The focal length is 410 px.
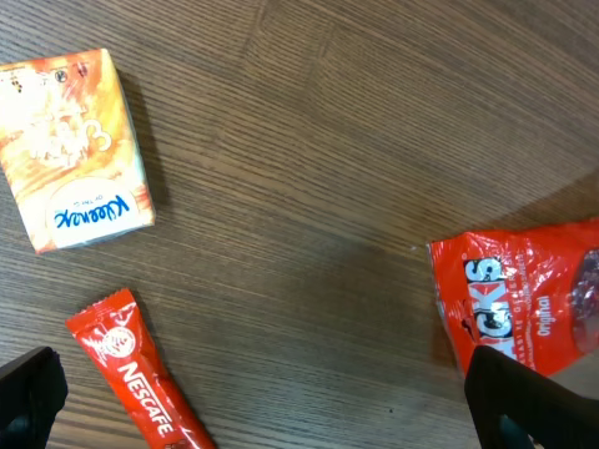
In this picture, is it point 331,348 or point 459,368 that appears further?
point 459,368

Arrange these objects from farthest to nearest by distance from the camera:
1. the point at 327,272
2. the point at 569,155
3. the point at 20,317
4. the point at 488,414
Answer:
1. the point at 569,155
2. the point at 327,272
3. the point at 20,317
4. the point at 488,414

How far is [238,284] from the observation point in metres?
0.217

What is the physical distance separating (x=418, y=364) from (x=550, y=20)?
0.226 m

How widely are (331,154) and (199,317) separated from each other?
113 mm

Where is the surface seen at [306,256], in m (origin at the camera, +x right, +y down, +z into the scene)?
(0.003, 0.018, 0.227)

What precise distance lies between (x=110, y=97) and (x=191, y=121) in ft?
0.145

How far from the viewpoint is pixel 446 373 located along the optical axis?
0.277 meters

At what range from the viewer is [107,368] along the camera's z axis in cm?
19.0

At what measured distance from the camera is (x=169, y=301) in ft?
0.673

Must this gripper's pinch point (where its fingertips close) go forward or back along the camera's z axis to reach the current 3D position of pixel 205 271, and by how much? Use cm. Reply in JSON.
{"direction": "forward", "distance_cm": 11.4}

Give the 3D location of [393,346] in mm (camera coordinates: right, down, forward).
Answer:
(58, 76, 259)

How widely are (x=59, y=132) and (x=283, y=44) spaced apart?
0.375 feet

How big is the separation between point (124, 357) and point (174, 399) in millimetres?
36

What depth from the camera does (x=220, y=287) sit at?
8.39 inches

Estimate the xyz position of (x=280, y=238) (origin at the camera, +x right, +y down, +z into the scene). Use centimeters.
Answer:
(-1.1, 0.8, 22.0)

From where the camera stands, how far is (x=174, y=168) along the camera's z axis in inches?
7.66

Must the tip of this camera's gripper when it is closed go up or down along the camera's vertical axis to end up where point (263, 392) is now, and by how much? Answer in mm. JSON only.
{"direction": "down", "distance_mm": 63}

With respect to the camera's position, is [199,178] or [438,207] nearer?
[199,178]

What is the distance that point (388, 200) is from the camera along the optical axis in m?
0.239

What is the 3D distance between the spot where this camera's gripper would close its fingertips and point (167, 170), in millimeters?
129

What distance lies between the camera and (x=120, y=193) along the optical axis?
0.163 m

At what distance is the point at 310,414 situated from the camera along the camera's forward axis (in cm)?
24.7

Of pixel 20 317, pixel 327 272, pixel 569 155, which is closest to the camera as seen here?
pixel 20 317

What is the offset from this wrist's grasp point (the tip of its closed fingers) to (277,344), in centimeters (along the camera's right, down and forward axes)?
(-0.4, 3.5, 13.6)

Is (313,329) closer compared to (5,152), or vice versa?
(5,152)
